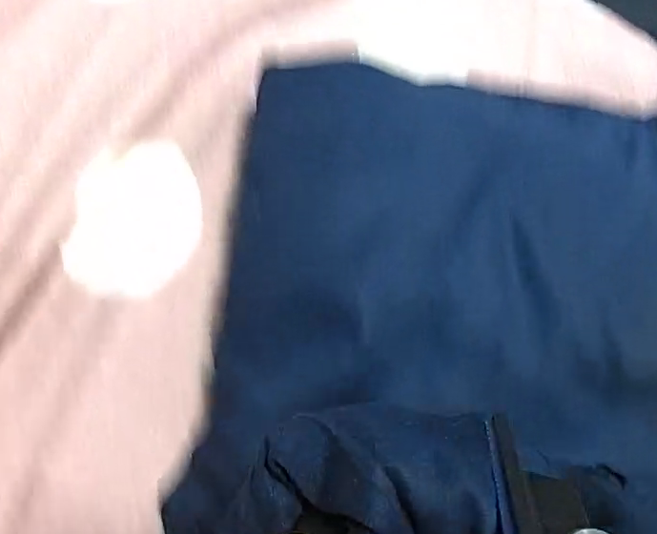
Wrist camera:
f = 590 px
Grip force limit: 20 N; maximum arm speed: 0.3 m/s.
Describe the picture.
A dark navy piece of fabric, bunched up near the bottom, lies on a pale pink cloth with bright patches of light.
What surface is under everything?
A pale pink cloth
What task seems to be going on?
A piece of clothing or fabric seems to be being handled, perhaps folded or laid out.
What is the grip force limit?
The grip force limit is 20 N.
Where along the depth axis is the spot at (538,289), counting from the camera, in millimeters? No need to be exact.
Maybe 243 millimetres.
